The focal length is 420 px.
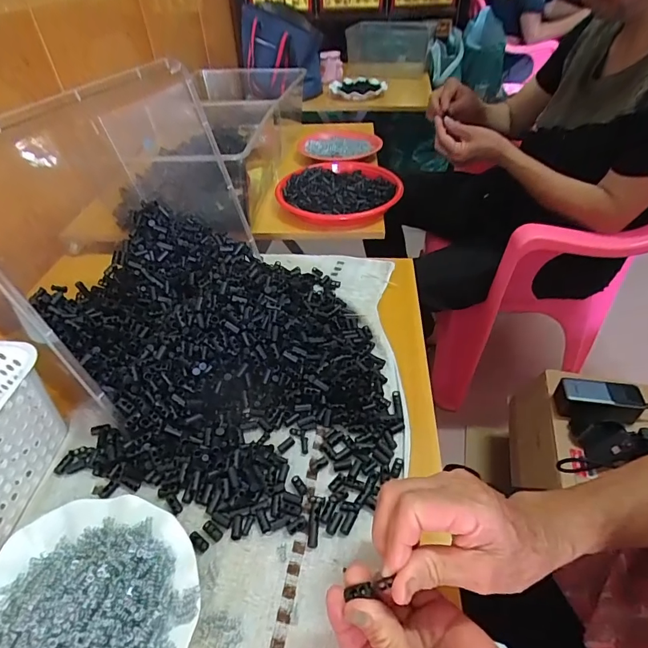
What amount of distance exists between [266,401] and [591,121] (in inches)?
29.06

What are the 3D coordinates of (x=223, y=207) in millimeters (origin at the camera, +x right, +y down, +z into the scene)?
(-188, -218, 795)

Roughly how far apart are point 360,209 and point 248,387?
16.67 inches

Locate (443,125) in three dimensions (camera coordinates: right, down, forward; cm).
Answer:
(20.7, -34.3, 73.3)

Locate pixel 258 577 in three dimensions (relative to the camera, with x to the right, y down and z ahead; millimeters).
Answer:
(-54, 211, 352)

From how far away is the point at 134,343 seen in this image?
1.598ft

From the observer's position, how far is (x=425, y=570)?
265 millimetres

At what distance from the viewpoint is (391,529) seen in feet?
0.907

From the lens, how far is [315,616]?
0.328m

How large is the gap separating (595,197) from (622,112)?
5.28 inches

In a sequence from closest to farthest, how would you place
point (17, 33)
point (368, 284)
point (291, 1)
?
point (368, 284) < point (17, 33) < point (291, 1)

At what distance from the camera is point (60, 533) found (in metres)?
0.366

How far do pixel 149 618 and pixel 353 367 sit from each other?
0.960 ft

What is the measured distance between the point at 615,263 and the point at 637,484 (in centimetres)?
64.5

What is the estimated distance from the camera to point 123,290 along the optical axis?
54.9 cm

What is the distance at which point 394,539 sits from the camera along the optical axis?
272mm

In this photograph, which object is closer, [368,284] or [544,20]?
[368,284]

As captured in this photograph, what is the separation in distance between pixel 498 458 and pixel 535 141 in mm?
672

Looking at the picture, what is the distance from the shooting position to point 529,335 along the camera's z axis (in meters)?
1.056

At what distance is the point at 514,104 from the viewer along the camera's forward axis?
945 mm

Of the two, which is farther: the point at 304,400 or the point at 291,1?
the point at 291,1

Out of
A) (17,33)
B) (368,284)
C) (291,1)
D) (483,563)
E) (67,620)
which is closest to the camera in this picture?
(483,563)
